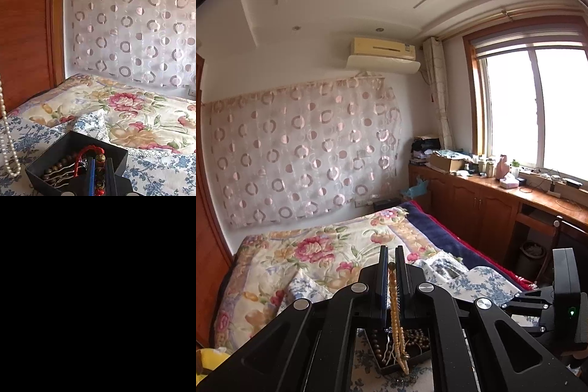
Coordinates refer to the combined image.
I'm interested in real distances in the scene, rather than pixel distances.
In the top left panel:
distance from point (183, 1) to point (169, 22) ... 0.33 m
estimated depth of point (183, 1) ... 1.52 m
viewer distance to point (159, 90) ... 2.06 m
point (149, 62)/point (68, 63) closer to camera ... Point (149, 62)
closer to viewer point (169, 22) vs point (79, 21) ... Point (169, 22)
